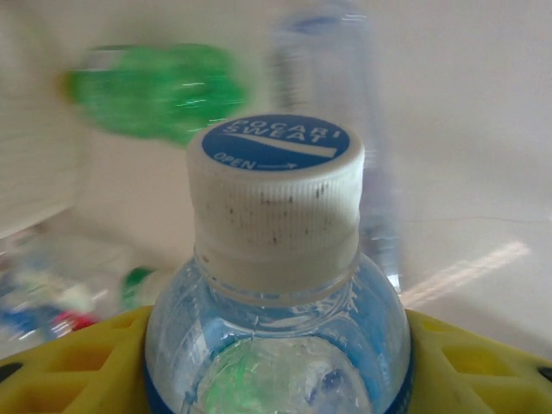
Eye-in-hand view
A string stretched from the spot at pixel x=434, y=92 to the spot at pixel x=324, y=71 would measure 2.5 inches.
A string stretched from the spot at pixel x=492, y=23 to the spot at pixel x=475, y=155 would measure 2.6 inches.
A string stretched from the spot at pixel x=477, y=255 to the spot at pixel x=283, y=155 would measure 7.1 inches.
